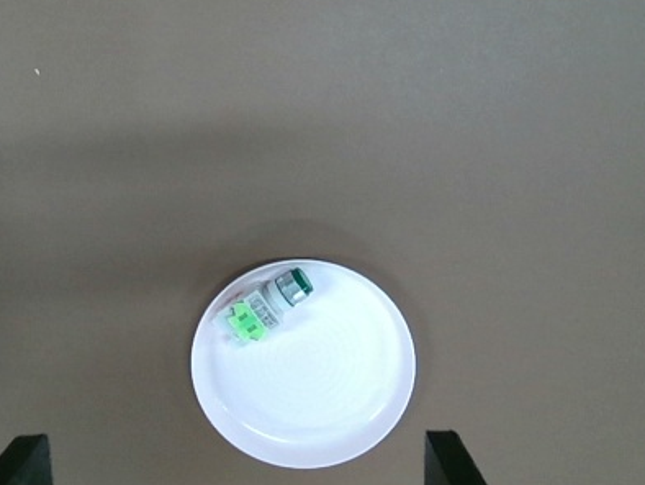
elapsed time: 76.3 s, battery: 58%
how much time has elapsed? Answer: 76.3 s
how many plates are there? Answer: just one
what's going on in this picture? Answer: a small push-button-like part with a green end and a bright green section is lying on a round white plate on a plain brownish surface, with dark gripper tips at the bottom edge.
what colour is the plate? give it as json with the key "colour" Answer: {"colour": "white"}
distance camera the surface at (383, 385) Answer: 543 mm
At what distance from the camera does the surface at (180, 395) appear? Answer: 549 mm
